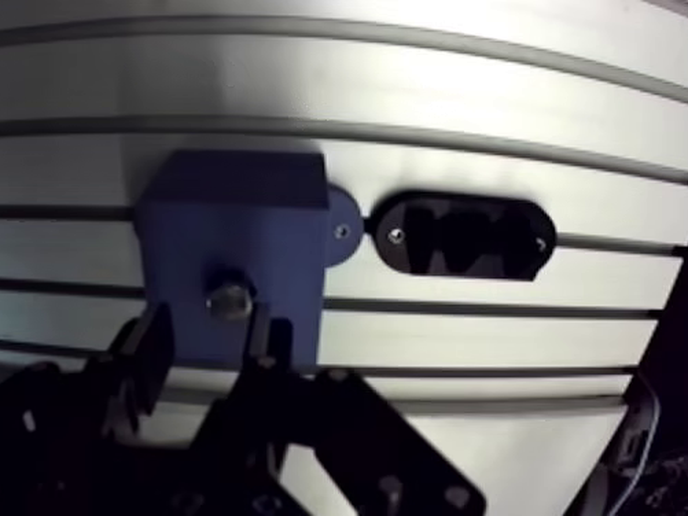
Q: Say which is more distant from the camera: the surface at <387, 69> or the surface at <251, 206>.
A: surface at <387, 69>
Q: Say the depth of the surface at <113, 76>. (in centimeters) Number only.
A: 22.8
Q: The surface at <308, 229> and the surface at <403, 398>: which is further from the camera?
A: surface at <403, 398>
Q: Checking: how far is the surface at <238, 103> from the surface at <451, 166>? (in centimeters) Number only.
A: 11.1
